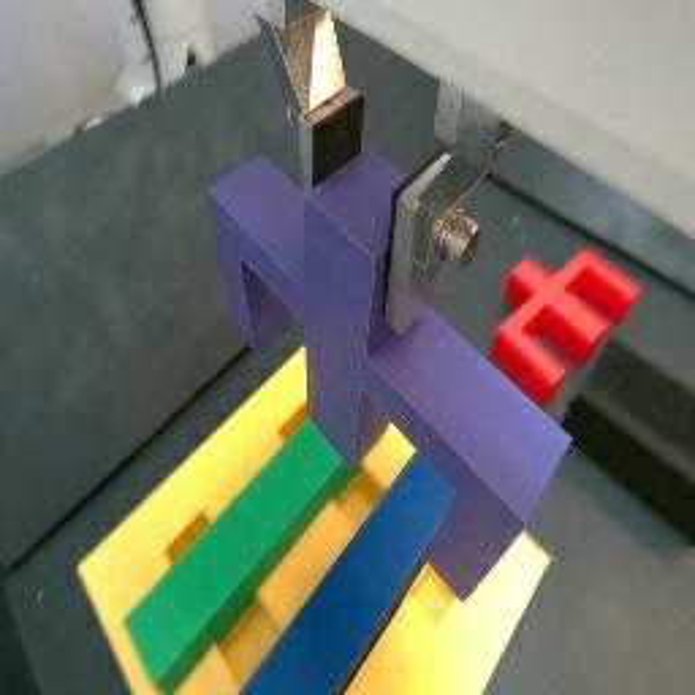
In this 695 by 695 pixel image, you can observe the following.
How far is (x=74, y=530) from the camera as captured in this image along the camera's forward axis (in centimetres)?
36.4

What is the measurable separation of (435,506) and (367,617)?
0.07 meters

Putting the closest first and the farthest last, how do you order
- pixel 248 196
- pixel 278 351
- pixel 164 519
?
1. pixel 248 196
2. pixel 164 519
3. pixel 278 351

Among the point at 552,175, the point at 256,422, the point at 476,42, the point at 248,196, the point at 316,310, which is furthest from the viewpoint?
the point at 552,175

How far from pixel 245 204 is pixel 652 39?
0.15m

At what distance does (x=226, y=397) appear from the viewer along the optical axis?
0.43 m

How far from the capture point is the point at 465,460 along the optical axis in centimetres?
13.2

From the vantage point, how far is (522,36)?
62 millimetres

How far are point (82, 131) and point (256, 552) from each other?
0.32 metres

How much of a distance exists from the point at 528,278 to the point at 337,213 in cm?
39.0

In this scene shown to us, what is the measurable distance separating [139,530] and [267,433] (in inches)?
4.18

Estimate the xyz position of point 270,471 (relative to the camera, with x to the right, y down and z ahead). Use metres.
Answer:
(-0.048, 0.063, 0.298)

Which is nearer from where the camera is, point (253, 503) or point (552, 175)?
point (253, 503)

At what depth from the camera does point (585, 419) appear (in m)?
0.37

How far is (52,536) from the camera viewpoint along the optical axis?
1.185ft

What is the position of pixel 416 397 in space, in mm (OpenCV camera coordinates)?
(26, 12, 141)

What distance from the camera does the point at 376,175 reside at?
0.14 meters

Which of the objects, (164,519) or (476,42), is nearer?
(476,42)

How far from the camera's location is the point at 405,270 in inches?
4.74

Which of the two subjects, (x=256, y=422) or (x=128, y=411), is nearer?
(x=256, y=422)

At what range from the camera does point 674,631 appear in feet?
1.03

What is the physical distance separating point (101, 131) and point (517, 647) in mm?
471

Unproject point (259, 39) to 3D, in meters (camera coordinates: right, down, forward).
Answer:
(-0.088, -0.257, 0.464)
